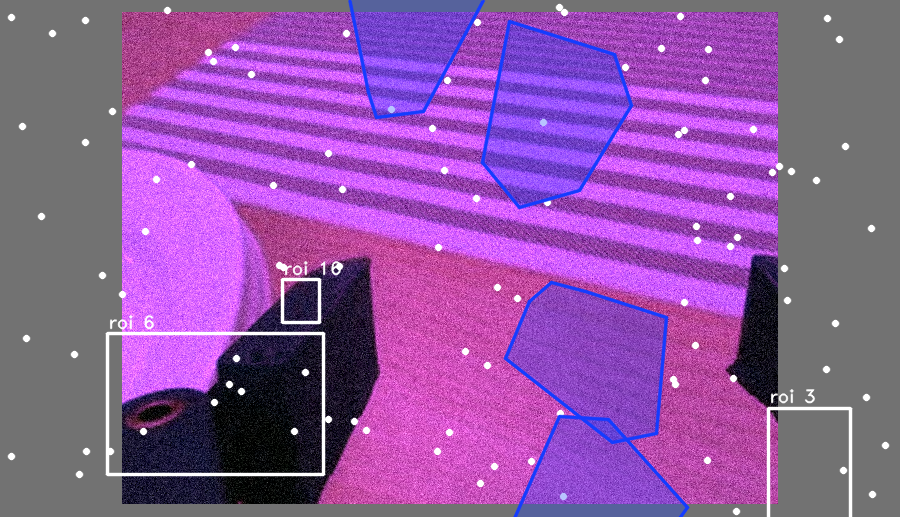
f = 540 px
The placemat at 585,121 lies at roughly 28.4 cm from the camera.
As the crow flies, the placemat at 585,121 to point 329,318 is 23.9 cm.
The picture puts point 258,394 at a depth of 6.8 cm.
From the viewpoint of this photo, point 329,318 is 7.9 cm away.
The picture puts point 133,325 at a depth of 20.3 cm.
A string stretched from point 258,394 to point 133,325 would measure 16.2 cm.
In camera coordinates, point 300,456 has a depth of 7.1 cm.
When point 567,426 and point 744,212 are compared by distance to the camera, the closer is point 567,426.
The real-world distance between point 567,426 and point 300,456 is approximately 12.3 cm.
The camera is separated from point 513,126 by 29.1 cm.
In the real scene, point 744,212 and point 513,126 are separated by 12.8 cm, point to point.
